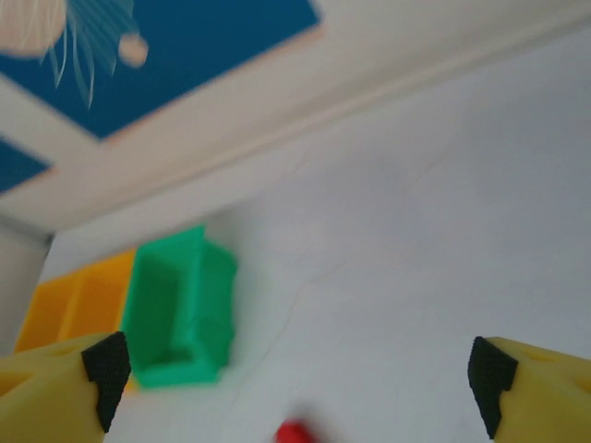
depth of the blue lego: not in this picture
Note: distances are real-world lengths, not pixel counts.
spatial distance the spot at [326, 312] to the spot at [412, 209]: 148 millimeters
greater camera distance (the spot at [154, 421], the spot at [48, 209]): the spot at [48, 209]
pixel of the green bin: [175, 309]
